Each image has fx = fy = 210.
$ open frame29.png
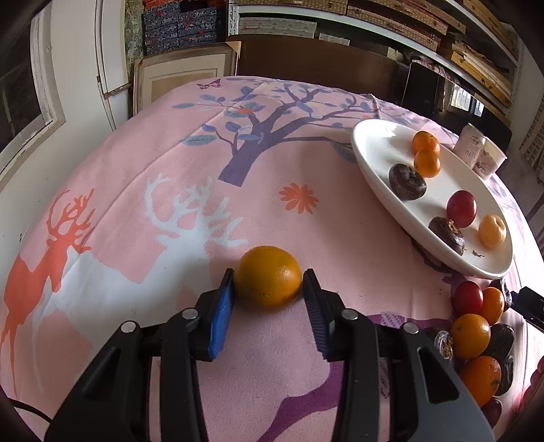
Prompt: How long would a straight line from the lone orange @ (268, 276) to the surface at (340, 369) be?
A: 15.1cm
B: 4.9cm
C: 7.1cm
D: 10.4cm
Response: C: 7.1cm

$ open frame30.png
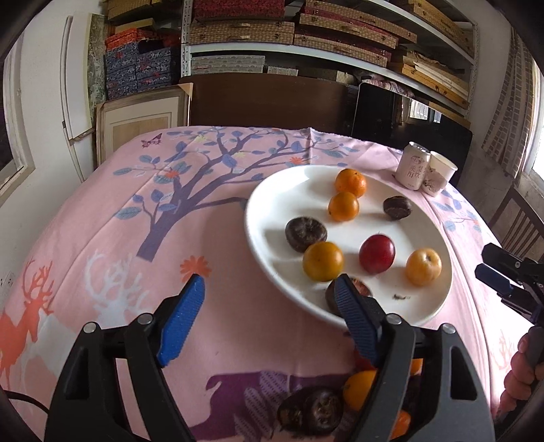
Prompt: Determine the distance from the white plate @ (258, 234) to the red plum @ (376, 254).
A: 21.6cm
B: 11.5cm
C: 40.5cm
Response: B: 11.5cm

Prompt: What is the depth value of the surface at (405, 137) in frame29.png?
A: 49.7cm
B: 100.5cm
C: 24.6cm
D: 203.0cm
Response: C: 24.6cm

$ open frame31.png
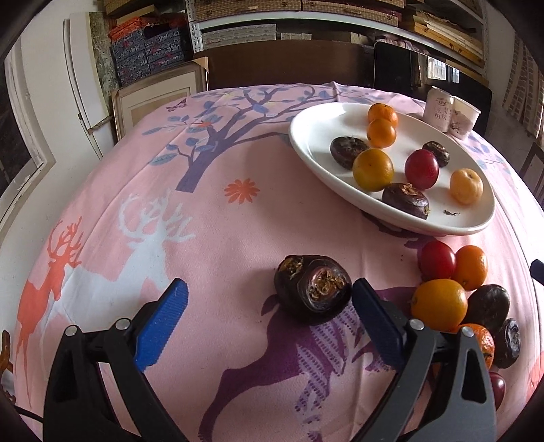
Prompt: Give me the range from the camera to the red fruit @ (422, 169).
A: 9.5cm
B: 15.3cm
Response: B: 15.3cm

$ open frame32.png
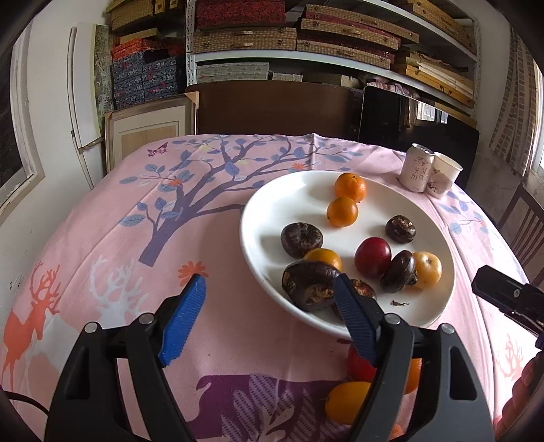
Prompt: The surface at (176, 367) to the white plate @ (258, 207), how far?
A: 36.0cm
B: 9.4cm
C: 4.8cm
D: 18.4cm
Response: D: 18.4cm

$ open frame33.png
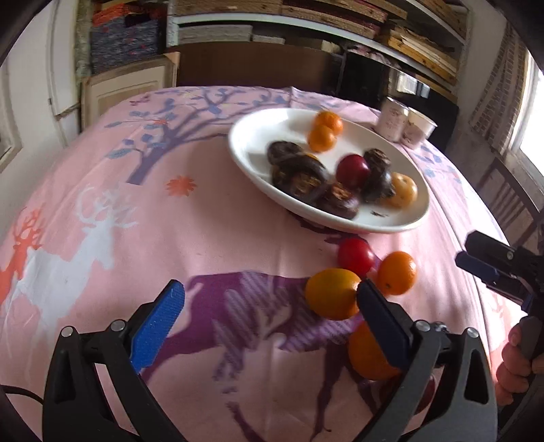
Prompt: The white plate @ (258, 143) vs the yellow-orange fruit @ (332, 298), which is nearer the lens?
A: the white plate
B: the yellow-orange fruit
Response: B: the yellow-orange fruit

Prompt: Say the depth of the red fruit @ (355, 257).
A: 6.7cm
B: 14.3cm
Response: B: 14.3cm

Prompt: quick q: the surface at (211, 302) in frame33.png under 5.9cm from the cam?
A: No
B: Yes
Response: A: No

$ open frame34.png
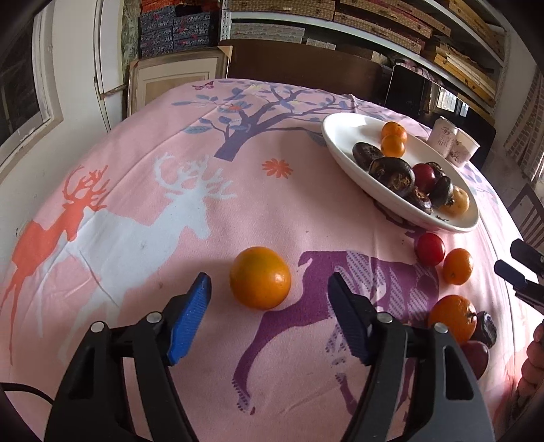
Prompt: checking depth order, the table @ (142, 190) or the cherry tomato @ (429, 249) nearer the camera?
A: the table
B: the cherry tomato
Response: B: the cherry tomato

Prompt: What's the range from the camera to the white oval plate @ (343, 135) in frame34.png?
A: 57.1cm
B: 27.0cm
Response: B: 27.0cm

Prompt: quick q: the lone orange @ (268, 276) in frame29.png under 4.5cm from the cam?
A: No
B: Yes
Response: A: No

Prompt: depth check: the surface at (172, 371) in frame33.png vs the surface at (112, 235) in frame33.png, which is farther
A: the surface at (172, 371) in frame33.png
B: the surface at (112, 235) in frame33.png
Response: B: the surface at (112, 235) in frame33.png

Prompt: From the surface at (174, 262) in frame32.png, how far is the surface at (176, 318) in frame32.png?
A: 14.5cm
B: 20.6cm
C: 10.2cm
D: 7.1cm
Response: A: 14.5cm

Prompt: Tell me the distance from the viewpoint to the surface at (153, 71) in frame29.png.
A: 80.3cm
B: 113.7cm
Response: A: 80.3cm

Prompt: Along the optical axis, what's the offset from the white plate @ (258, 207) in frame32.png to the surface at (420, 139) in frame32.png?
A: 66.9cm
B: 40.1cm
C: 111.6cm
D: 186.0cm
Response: A: 66.9cm

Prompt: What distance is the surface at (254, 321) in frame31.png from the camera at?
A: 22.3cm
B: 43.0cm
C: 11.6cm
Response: C: 11.6cm

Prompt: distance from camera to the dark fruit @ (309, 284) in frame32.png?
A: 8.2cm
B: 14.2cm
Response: B: 14.2cm

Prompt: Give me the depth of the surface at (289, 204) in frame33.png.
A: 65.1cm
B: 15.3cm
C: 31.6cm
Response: B: 15.3cm

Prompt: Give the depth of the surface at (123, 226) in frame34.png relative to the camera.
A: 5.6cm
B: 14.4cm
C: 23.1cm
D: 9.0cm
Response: B: 14.4cm

